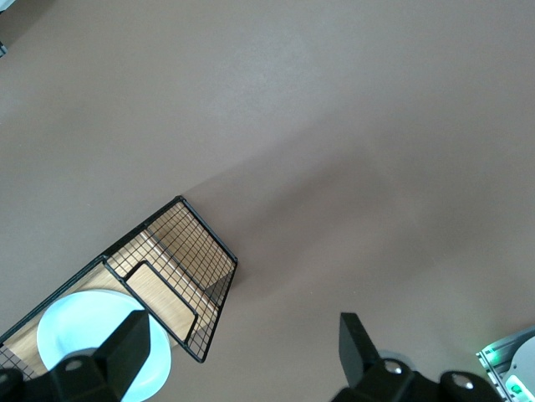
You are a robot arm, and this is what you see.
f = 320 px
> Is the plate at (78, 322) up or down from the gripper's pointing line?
down
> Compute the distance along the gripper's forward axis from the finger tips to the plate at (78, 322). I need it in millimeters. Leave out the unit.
262
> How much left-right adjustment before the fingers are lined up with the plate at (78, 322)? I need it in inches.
left: 9.7
